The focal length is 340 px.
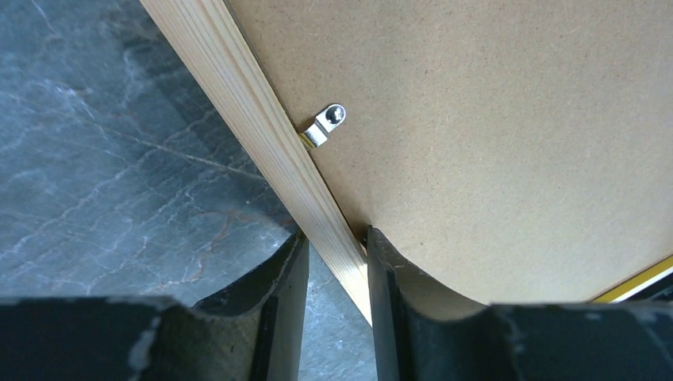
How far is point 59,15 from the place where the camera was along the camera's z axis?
0.270 ft

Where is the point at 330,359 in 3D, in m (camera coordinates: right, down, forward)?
(-0.008, 0.112, 0.230)

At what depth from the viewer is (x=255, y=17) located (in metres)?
0.094

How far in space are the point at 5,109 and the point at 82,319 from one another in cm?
9.2

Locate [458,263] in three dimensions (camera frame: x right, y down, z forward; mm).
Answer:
(67, 41, 199)

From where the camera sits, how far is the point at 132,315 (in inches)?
1.29

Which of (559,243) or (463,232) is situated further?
(559,243)

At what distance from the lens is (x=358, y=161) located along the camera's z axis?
133 millimetres

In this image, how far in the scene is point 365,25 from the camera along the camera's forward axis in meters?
0.104

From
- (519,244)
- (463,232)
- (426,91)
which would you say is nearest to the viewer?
(426,91)

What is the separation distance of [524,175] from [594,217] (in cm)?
9.1

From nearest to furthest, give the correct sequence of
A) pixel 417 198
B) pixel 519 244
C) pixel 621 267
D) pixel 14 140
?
pixel 14 140, pixel 417 198, pixel 519 244, pixel 621 267

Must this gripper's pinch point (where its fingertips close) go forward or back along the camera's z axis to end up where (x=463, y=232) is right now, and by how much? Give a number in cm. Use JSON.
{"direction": "forward", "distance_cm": 3.3}

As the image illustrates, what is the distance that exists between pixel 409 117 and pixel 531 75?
53 millimetres

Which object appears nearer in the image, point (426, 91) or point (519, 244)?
point (426, 91)

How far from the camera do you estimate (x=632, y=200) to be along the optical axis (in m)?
0.222

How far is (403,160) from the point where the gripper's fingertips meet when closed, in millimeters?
42

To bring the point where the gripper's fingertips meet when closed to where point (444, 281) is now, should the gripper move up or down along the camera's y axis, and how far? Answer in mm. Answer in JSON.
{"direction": "down", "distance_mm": 35}

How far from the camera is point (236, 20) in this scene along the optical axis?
93 mm

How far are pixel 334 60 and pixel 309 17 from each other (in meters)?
0.015

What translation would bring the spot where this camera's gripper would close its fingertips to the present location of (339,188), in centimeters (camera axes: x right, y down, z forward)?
(0.1, -2.0, -1.1)

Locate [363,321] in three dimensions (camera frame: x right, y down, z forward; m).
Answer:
(0.013, 0.081, 0.215)

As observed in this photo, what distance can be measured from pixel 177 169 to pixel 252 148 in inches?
1.08

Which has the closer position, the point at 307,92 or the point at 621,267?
the point at 307,92

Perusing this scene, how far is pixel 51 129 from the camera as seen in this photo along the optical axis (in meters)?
0.096

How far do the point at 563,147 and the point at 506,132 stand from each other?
0.042 meters

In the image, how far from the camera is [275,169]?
0.390ft
